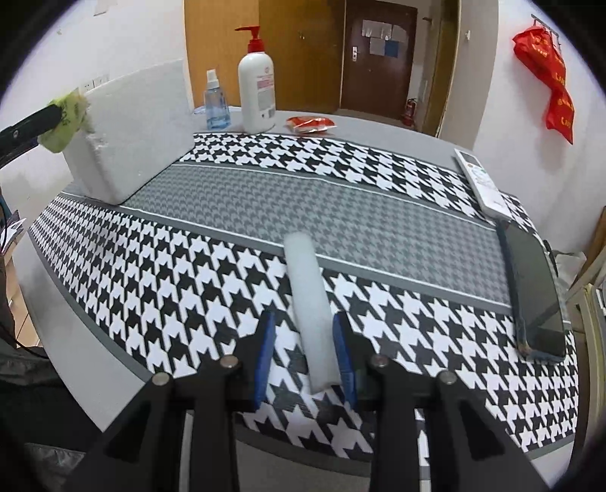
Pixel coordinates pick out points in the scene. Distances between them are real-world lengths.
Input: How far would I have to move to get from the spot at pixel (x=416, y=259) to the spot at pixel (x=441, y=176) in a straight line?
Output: 0.183 metres
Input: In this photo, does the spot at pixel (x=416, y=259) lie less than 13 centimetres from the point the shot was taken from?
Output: no
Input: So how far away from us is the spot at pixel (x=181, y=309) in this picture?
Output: 0.142 metres
